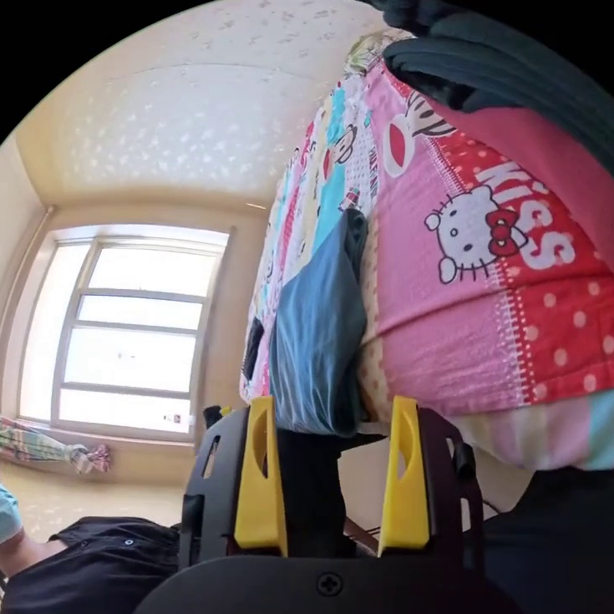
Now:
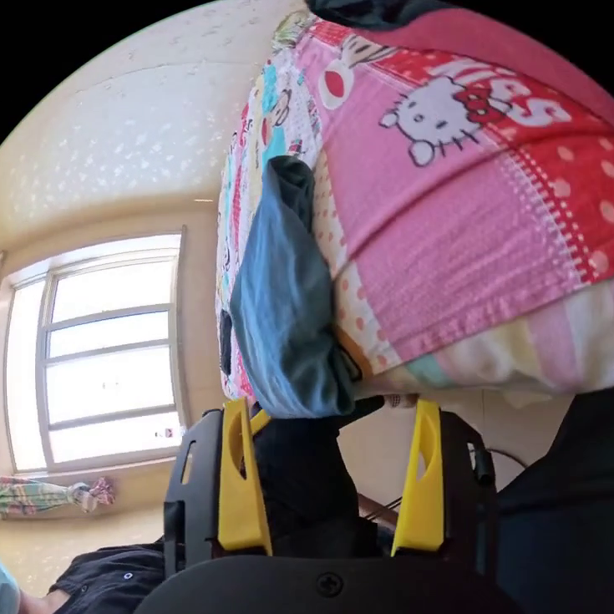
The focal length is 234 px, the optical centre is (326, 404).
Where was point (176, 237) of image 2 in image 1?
[224, 236]
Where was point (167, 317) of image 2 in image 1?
[200, 309]
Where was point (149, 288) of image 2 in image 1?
[188, 278]
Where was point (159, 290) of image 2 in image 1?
[198, 282]
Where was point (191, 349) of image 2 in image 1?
[216, 346]
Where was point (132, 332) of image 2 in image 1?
[163, 315]
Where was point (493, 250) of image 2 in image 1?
[472, 366]
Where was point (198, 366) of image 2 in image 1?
[219, 363]
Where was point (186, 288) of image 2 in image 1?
[224, 287]
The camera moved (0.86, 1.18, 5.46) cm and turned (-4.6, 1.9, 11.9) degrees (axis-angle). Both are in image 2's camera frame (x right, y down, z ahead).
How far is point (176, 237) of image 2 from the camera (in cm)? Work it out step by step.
Same point in image 1: (224, 236)
Lens distortion: too large to triangulate
Estimated depth ≈ 128.5 cm
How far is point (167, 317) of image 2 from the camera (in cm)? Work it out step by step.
Same point in image 1: (200, 309)
Lens distortion: too large to triangulate
Estimated depth ≈ 143.3 cm
